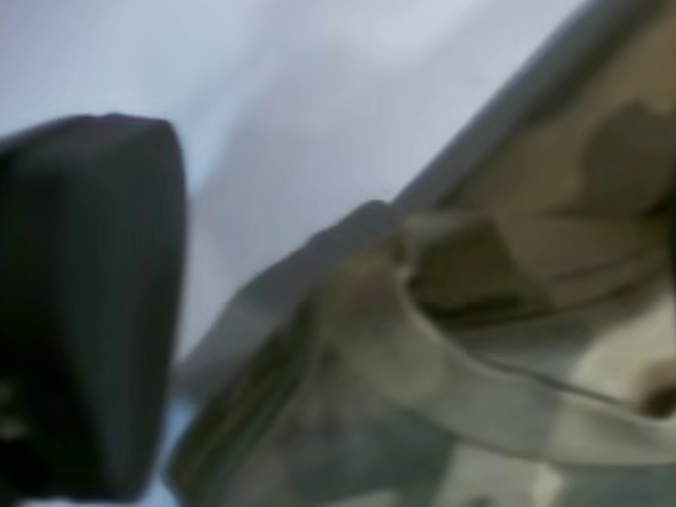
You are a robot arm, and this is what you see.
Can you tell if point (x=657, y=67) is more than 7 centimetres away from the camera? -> Yes
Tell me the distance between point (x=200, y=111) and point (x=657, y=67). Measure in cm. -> 9.2 centimetres
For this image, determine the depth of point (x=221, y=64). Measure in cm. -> 18.2 centimetres
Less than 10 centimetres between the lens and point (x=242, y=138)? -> No
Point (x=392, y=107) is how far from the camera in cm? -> 18.2 centimetres
